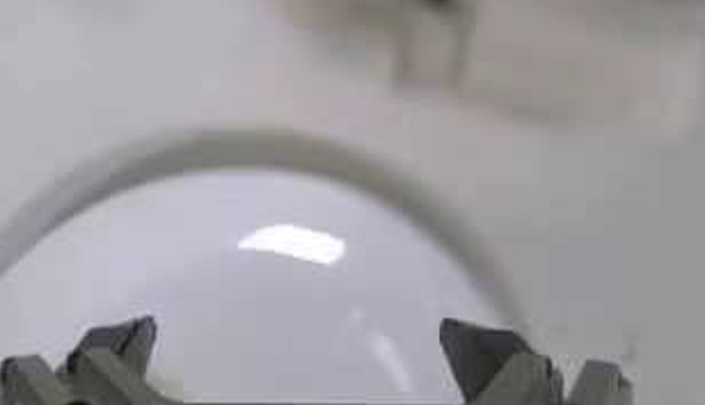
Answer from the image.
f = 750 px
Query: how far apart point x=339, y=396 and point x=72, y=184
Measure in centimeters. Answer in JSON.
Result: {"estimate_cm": 18.1}
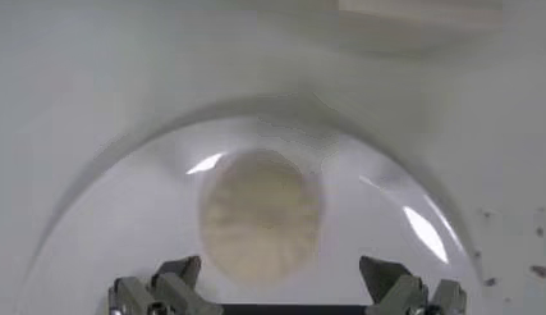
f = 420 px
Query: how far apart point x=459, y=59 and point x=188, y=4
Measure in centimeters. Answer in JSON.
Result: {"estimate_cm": 21.7}
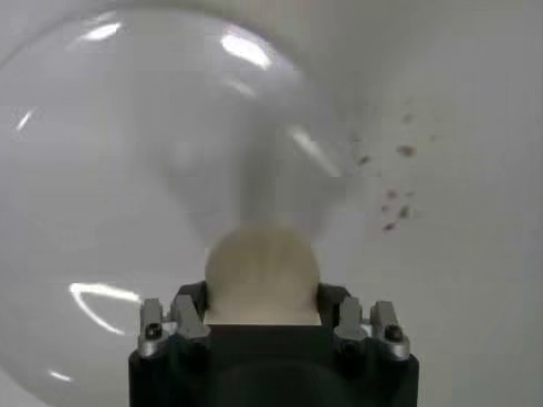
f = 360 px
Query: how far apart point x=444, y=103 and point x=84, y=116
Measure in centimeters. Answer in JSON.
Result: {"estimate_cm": 31.4}
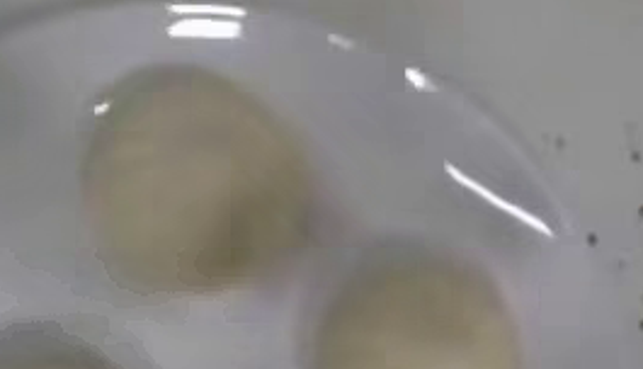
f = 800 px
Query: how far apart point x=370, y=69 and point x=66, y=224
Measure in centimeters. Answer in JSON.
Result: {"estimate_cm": 13.3}
